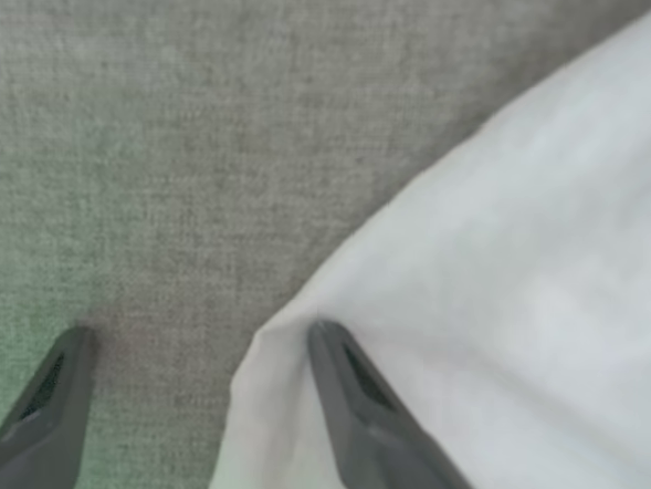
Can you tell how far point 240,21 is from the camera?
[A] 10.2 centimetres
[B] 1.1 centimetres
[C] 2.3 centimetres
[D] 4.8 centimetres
A
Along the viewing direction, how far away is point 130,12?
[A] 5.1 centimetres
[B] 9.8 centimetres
B
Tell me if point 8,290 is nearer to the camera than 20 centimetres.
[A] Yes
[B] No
A
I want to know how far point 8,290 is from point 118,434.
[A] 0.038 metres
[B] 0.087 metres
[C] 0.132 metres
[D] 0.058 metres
A
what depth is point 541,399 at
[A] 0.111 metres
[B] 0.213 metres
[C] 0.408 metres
A
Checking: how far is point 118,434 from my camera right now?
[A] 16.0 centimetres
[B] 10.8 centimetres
B
